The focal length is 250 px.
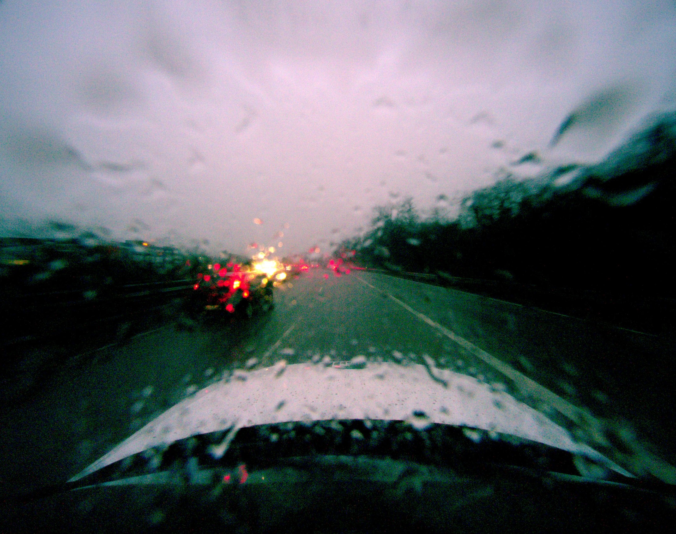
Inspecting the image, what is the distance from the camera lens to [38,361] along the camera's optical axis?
4.50 m

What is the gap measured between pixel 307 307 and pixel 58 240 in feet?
94.1

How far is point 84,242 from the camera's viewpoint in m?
25.6

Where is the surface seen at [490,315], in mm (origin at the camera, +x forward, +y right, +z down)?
(7676, 4489, 1497)

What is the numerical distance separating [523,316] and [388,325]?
420cm

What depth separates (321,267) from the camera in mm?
73943

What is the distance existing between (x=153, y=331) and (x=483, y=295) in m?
12.9

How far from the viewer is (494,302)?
34.4ft

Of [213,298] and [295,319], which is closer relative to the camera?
[213,298]

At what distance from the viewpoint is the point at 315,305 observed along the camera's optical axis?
10.2 metres

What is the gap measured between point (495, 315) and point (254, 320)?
7.19 meters

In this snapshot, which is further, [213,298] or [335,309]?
[335,309]

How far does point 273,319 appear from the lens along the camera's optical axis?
7.66 m

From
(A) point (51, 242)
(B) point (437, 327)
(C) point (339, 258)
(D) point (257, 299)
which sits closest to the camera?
(B) point (437, 327)

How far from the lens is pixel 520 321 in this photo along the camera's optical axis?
679cm

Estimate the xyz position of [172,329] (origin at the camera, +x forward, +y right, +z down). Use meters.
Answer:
(5.61, -3.77, 1.41)

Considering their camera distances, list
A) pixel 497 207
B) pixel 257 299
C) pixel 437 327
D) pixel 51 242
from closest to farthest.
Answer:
pixel 437 327, pixel 257 299, pixel 51 242, pixel 497 207

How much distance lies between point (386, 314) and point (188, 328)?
5321 mm

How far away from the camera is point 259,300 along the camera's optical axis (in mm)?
8505

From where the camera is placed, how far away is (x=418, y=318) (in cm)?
734

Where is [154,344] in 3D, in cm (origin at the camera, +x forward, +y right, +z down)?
(547, -408, 168)

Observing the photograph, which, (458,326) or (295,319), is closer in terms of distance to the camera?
(458,326)

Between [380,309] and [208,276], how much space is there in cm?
557
